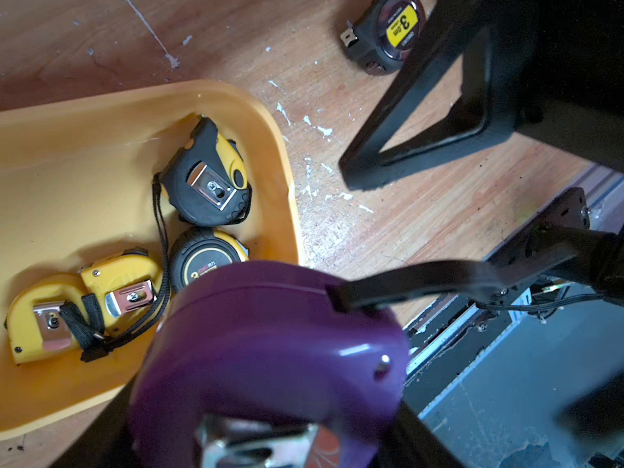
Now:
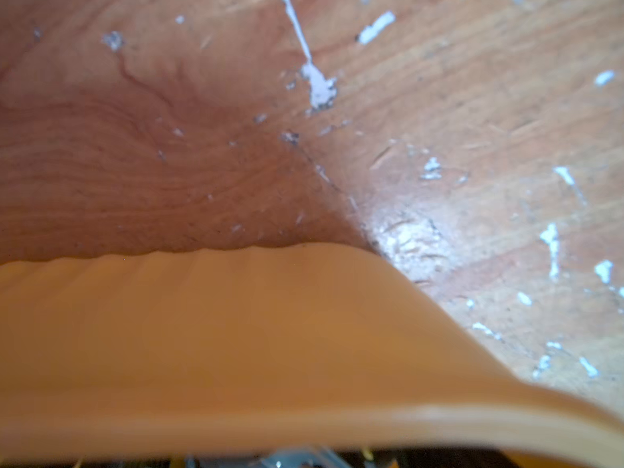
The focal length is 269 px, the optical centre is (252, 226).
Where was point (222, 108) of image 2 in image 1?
[137, 72]
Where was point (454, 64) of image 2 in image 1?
[217, 49]
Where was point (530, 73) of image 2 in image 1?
[243, 49]
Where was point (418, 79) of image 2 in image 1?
[207, 55]
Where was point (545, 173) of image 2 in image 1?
[265, 83]
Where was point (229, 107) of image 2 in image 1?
[140, 71]
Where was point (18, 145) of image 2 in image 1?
[48, 97]
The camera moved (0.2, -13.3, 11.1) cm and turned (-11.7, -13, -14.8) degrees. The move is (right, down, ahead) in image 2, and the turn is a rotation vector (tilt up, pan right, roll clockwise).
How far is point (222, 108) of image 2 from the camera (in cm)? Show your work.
In image 1: (137, 72)
Lens distortion: small, but non-square pixels can throw off triangulation
Estimated depth ~ 8.0 cm
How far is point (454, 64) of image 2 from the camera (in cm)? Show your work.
In image 1: (217, 49)
Lens distortion: small, but non-square pixels can throw off triangulation
Estimated depth ~ 7.6 cm
